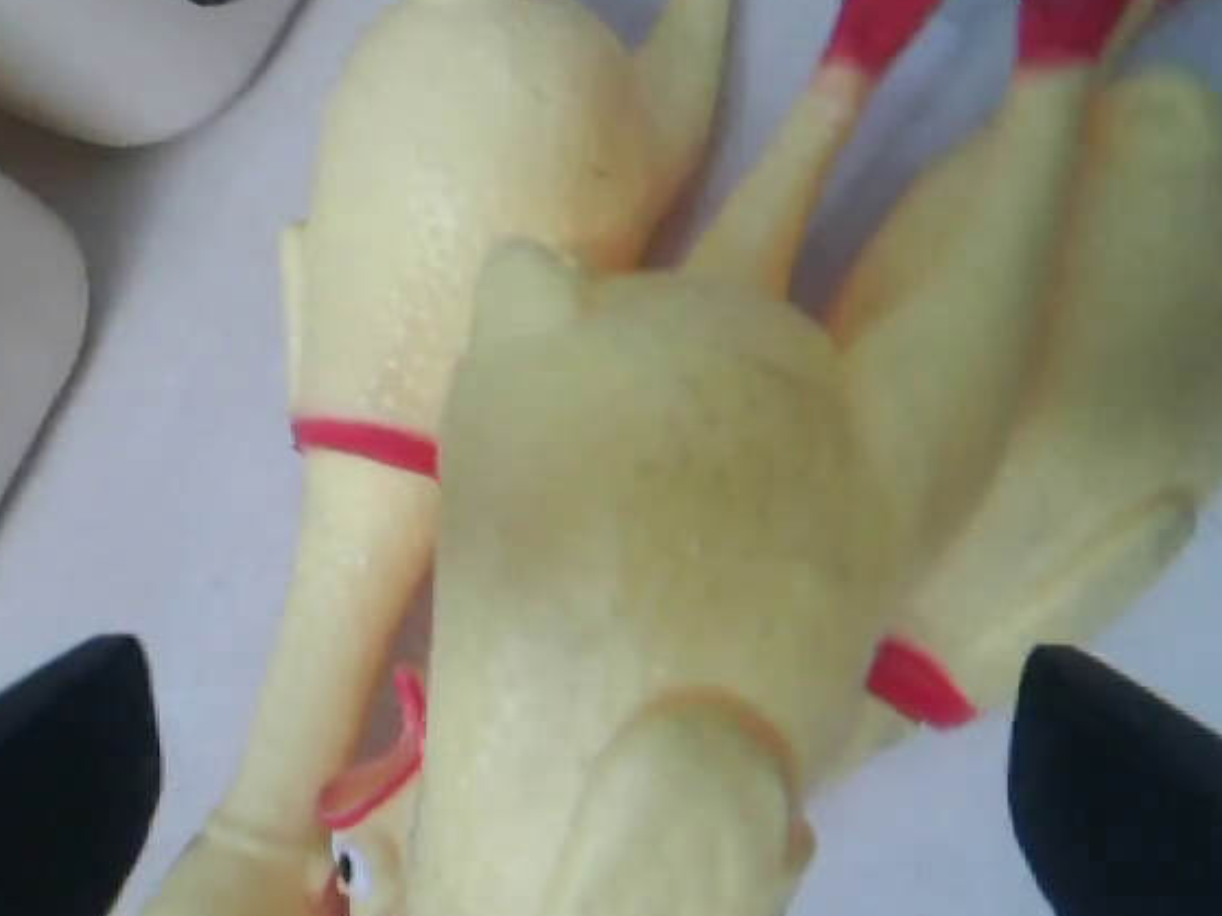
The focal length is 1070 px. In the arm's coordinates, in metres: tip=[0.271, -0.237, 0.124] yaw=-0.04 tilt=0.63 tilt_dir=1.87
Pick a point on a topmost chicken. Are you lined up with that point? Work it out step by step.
Topmost chicken: at (648, 545)
Where the gripper would land if lowered straight down: (639, 708)
Error right in the picture ≈ 0.002 m
Error up in the picture ≈ 0.021 m
Picture right, in the arm's axes = (cos(yaw), sin(yaw)) = (cos(-0.04), sin(-0.04)) = (0.999, -0.040)
Picture up, in the arm's axes = (-sin(yaw), cos(yaw)) = (0.040, 0.999)
Move = error right × picture right + error up × picture up = 0.002 × (0.999, -0.040) + 0.021 × (0.040, 0.999) = (0.003, 0.021) m
New position = tip + move = (0.271, -0.237) + (0.003, 0.021) = (0.274, -0.216) m
Length of the move = √(0.003² + 0.021²) = 0.021 m
Lined up (within 0.02 m)? 0.021 ≥ 0.02, so no
